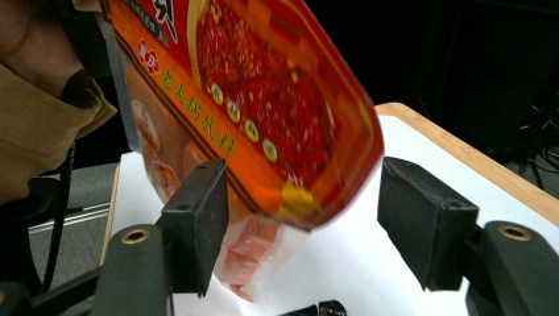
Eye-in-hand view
Along the viewing direction, how far away is pixel (531, 159) (millimetres)? No need to be exact.
1472
Which is farther out, pixel (83, 37) or pixel (129, 24)?
pixel (83, 37)
Depth comparison between pixel (485, 94) and pixel (102, 61): which is farther?
pixel (485, 94)
Is the separation between pixel (443, 215) and the camera under 32 mm? Yes or no?
no
how far away is pixel (526, 49) from the camera in this shot
I need it in millimetres. No need to be exact.
1192
